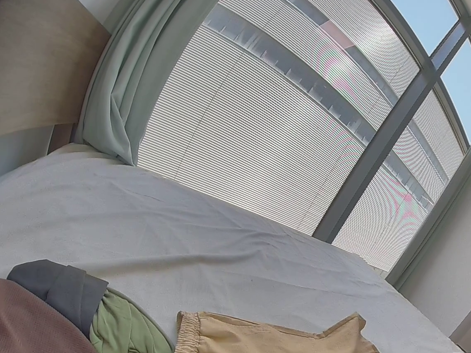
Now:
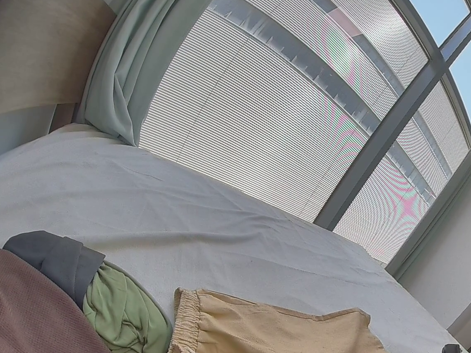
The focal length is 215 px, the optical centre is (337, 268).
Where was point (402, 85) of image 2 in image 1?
[396, 94]
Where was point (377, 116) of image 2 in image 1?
[372, 126]
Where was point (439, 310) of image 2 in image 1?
[441, 317]
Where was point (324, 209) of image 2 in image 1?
[323, 221]
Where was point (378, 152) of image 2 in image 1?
[375, 162]
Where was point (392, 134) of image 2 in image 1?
[388, 143]
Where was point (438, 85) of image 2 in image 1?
[431, 93]
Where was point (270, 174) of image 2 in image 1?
[268, 188]
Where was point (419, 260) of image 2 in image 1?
[420, 267]
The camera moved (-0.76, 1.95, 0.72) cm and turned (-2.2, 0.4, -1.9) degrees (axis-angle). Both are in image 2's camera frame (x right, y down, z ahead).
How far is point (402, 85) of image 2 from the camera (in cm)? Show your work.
Same point in image 1: (396, 94)
Lens distortion: too large to triangulate
Estimated depth ≈ 124.8 cm
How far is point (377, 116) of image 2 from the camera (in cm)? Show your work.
Same point in image 1: (372, 126)
Lens distortion: too large to triangulate
Estimated depth ≈ 133.1 cm
